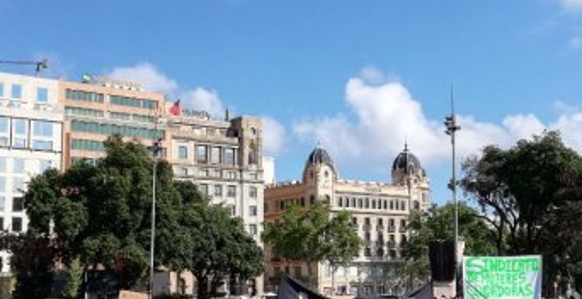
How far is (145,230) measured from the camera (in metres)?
61.4

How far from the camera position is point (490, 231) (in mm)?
67643

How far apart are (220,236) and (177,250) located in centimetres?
823

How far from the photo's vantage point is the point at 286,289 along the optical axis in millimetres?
16095

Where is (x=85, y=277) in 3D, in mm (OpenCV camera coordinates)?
(-13957, 8751, 60726)

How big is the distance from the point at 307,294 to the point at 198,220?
5136cm

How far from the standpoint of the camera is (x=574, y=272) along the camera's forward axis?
58156 mm

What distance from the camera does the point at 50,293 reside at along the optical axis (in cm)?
6499

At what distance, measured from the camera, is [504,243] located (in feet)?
223

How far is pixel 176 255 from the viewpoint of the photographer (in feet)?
207

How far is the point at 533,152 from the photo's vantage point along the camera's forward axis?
190 feet

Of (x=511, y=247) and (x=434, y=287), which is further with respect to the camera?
(x=511, y=247)

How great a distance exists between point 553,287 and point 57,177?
34.3 meters

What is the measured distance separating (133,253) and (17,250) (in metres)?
10.8

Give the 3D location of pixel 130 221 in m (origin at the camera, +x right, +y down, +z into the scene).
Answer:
(-10.88, 4.90, 60.50)

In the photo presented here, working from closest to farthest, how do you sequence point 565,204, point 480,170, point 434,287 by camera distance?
point 434,287 < point 565,204 < point 480,170

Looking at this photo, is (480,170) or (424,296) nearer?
(424,296)

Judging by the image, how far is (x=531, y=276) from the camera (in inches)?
802

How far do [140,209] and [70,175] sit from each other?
5.58 metres

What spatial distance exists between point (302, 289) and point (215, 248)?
176 ft

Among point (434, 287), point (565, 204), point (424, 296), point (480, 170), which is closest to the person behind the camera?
point (424, 296)

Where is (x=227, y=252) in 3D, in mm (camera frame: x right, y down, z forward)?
(-5070, 8187, 70905)
